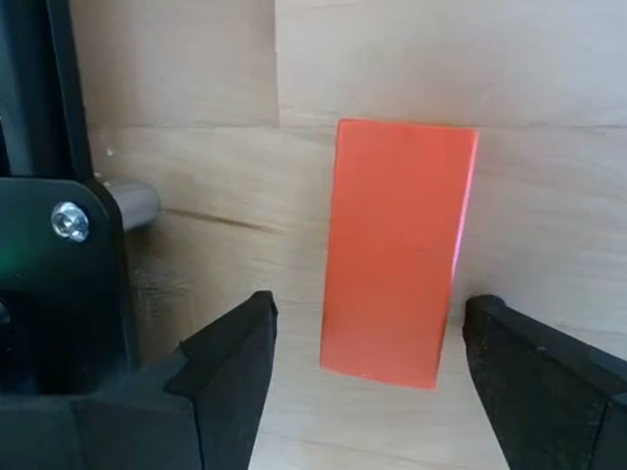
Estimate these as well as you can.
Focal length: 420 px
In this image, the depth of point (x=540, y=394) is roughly 3 in.
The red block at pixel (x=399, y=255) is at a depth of 4 in.
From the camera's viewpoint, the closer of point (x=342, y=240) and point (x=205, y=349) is point (x=205, y=349).
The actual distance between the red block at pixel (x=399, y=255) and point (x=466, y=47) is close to 2 in.
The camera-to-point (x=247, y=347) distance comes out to 3 in.
